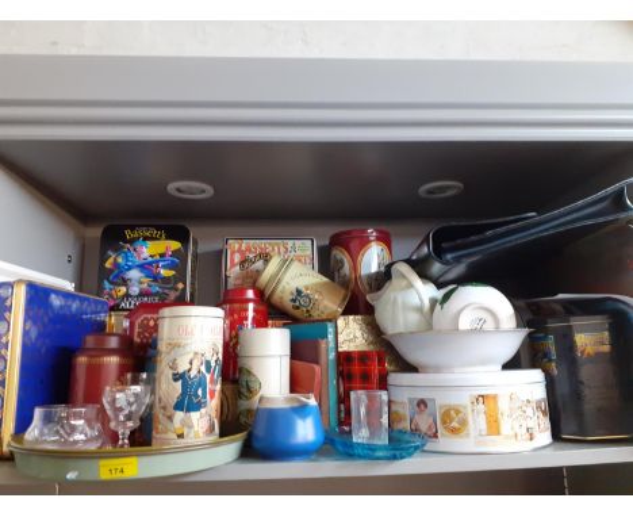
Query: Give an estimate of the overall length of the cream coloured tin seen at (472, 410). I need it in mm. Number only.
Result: 223
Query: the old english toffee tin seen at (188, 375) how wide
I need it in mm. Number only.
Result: 85
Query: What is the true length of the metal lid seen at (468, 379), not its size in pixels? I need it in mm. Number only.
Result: 223
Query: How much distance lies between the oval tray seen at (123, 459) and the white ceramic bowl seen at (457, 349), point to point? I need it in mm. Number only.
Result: 472
